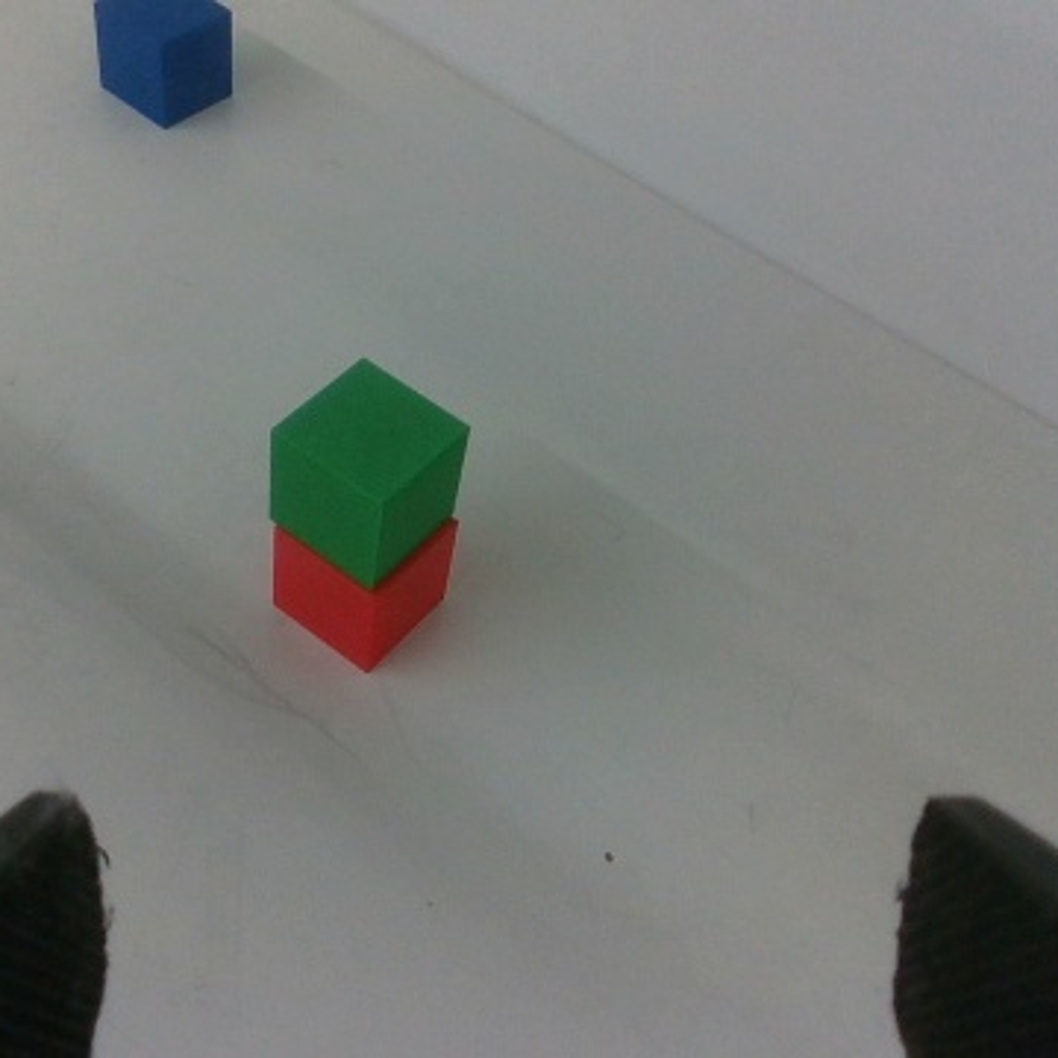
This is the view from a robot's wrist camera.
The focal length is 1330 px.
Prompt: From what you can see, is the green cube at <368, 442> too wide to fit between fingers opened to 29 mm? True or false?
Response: True.

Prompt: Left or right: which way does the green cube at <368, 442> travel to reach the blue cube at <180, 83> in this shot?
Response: Left.

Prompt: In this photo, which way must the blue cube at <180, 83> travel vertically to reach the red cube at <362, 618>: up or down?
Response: Down.

